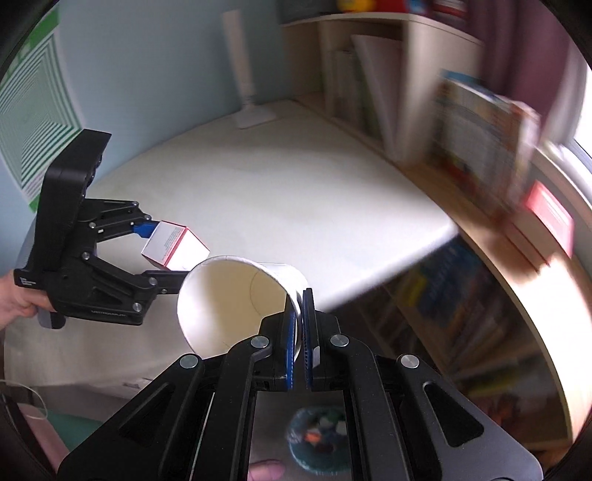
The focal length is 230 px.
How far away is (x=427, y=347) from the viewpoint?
1.606ft

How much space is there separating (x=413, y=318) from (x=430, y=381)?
58.6 cm

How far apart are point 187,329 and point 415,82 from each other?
404 millimetres

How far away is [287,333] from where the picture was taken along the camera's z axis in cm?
8.7

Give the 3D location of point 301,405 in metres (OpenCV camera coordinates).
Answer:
(0.009, 0.640, 0.720)

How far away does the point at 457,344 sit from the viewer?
1.352 ft

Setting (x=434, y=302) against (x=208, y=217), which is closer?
(x=208, y=217)

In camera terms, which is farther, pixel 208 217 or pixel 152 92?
pixel 152 92

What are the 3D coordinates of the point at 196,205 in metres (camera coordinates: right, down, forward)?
(-0.174, -0.061, 0.353)

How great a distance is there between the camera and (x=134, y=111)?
0.475 meters

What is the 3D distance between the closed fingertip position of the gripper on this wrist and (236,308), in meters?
0.048

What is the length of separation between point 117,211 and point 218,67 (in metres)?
0.609

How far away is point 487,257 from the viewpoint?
0.801ft

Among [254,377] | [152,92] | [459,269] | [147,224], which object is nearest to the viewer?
[254,377]

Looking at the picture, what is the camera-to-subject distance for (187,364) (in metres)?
0.064

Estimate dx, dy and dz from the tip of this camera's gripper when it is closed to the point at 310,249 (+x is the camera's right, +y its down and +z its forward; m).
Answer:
(0.012, -0.027, 0.146)

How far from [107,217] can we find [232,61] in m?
0.550

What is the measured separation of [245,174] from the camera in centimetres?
39.0

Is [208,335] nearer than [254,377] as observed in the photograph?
No

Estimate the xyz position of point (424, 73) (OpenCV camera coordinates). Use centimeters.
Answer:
(19.2, -25.7, 23.4)

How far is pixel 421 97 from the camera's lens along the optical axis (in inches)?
10.62

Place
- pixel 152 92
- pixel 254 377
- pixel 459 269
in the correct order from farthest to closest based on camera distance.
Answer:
pixel 152 92
pixel 459 269
pixel 254 377

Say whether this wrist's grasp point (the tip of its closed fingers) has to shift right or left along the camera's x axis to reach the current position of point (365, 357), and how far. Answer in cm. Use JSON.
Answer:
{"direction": "right", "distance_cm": 2.2}

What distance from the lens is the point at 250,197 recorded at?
1.140 ft

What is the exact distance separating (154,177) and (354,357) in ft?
1.827

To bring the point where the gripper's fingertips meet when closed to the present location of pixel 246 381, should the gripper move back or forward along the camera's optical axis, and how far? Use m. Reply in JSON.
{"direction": "back", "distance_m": 0.070}
